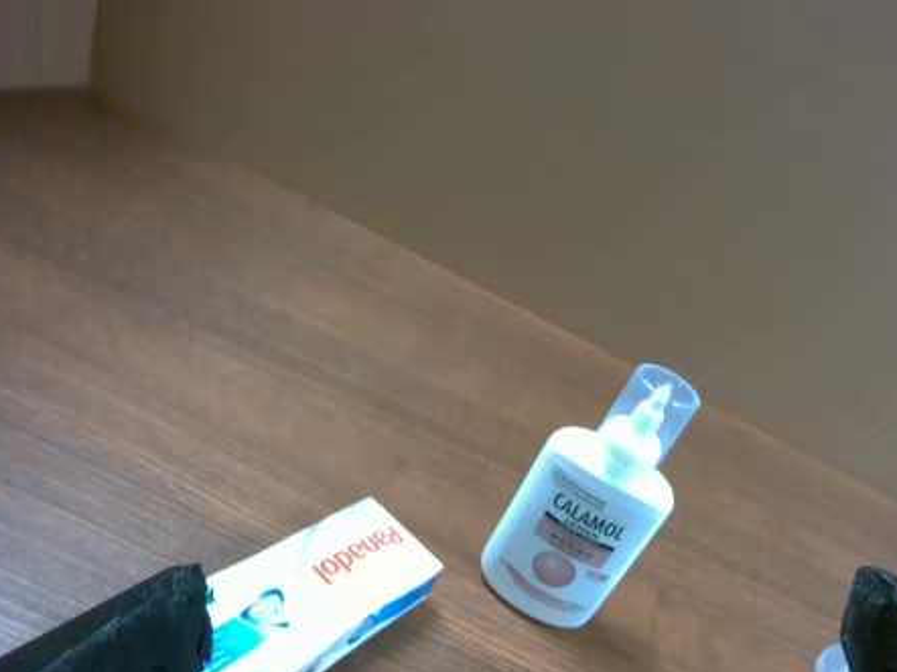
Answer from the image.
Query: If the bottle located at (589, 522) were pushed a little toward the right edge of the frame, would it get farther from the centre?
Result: yes
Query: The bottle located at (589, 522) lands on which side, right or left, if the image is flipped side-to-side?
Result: left
